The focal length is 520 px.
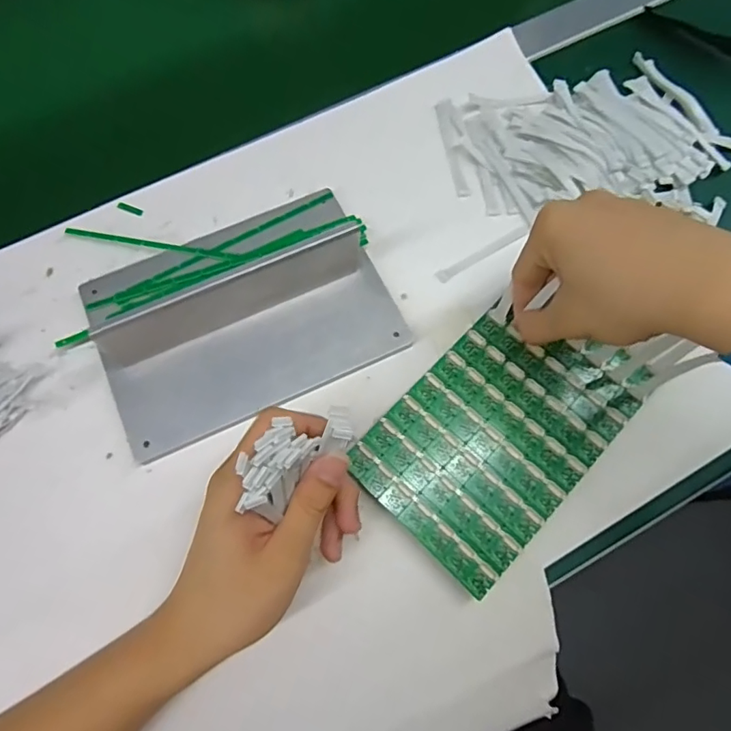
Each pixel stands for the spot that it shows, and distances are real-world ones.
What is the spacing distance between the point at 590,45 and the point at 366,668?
52.7 centimetres

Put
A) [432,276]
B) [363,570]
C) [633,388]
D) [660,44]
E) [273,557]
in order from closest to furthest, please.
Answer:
1. [273,557]
2. [363,570]
3. [633,388]
4. [432,276]
5. [660,44]

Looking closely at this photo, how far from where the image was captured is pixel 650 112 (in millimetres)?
440

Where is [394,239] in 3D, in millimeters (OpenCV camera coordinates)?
(20, -95, 396)

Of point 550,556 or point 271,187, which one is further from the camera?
point 271,187

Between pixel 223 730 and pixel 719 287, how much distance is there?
0.33 meters

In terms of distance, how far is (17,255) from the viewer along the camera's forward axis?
36.4cm

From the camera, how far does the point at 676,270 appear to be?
0.24 m

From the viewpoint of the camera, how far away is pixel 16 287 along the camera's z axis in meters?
0.36

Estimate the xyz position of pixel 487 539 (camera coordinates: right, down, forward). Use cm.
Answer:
(7.1, 10.3, 32.0)

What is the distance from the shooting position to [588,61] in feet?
1.54

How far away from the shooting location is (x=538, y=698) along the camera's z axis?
0.34 metres

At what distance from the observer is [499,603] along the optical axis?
0.32 metres

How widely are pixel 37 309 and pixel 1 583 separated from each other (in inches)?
7.21

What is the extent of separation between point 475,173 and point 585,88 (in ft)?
0.40

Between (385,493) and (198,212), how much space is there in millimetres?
251

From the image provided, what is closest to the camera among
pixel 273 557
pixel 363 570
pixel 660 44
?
pixel 273 557

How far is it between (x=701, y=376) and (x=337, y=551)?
0.27m

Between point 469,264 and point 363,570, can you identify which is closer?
point 363,570

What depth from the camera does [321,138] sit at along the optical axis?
41.2cm

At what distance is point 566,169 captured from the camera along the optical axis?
419 mm

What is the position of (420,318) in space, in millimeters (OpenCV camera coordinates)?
(38, -34, 380)

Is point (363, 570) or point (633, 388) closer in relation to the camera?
point (363, 570)
